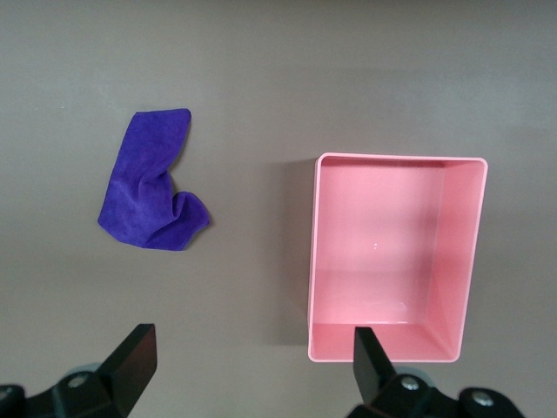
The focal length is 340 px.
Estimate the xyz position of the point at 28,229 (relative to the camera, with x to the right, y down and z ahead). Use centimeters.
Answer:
(-43.3, 3.3, 57.1)

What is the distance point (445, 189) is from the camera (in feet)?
1.857

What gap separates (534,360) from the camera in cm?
64.6

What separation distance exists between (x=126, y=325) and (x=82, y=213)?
21.6cm

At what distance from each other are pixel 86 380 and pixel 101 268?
0.547 m

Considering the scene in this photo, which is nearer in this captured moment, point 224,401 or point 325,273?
point 325,273

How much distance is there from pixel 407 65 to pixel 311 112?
17.1 centimetres

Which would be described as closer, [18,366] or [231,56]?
[231,56]

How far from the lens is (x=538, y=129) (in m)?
0.561

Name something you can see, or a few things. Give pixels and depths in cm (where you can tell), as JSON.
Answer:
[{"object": "empty pink bin", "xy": [314, 260]}, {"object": "purple cloth", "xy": [155, 182], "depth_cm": 55.0}]

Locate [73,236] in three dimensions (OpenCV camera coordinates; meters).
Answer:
(-0.357, 0.045, 0.576)

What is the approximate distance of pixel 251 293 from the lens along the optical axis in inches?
23.80

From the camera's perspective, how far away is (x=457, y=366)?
64.4 centimetres

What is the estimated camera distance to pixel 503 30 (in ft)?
1.734

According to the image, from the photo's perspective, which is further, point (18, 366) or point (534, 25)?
point (18, 366)

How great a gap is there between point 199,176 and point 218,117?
0.329ft

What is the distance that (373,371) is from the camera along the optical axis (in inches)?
4.58

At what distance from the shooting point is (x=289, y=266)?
595mm
